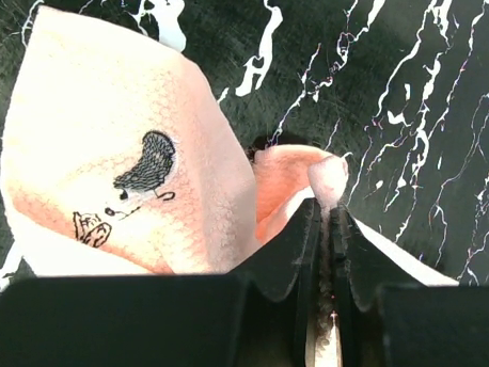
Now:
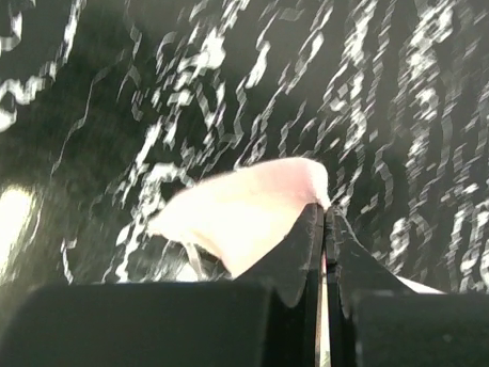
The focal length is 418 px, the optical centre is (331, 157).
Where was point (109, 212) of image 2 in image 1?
out of view
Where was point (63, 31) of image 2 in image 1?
out of view
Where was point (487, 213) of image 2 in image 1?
out of view
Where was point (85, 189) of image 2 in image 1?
out of view
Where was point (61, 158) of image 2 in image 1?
out of view
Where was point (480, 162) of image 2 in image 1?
out of view
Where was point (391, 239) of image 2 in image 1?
hidden
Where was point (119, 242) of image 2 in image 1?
out of view
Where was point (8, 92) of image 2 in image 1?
out of view
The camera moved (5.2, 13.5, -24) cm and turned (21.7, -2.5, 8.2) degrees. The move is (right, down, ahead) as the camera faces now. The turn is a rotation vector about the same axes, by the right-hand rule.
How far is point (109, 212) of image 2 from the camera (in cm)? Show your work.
In image 1: out of view, so can't triangulate
Depth ≈ 37.9 cm
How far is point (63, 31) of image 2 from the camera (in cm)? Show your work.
In image 1: out of view, so can't triangulate
Depth ≈ 38.0 cm
